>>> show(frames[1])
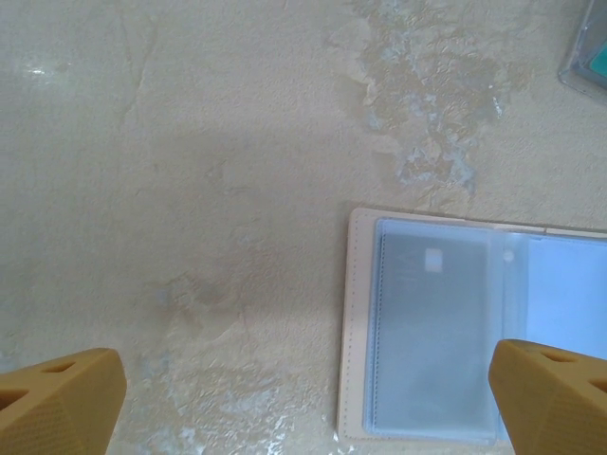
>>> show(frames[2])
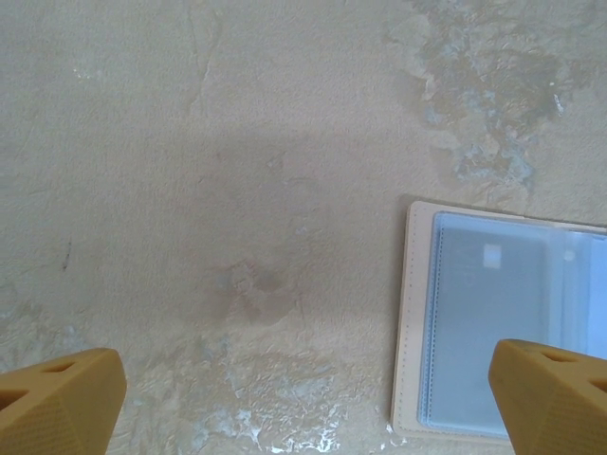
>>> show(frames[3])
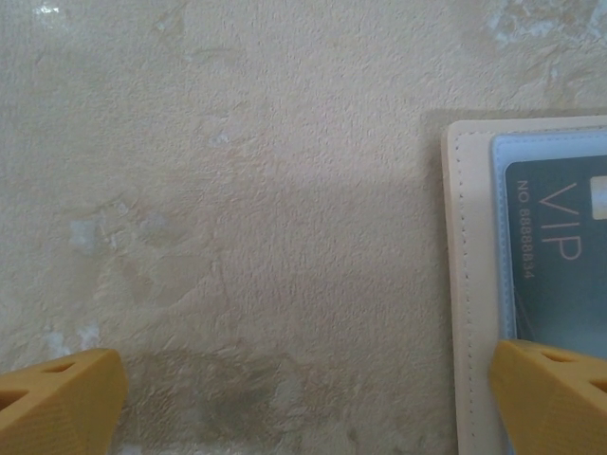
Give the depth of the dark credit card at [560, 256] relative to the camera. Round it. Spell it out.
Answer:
four inches
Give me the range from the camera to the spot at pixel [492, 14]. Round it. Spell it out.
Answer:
four inches
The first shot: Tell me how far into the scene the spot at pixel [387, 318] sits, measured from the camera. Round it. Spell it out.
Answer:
seven inches
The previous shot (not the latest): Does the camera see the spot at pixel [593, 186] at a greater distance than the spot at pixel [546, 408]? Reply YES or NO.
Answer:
YES
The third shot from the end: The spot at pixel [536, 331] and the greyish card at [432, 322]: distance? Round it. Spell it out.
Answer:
two inches
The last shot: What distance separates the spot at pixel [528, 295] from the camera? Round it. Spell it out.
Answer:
four inches
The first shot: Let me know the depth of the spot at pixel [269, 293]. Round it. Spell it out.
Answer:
seven inches
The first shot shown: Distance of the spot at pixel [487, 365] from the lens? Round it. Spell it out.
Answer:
seven inches
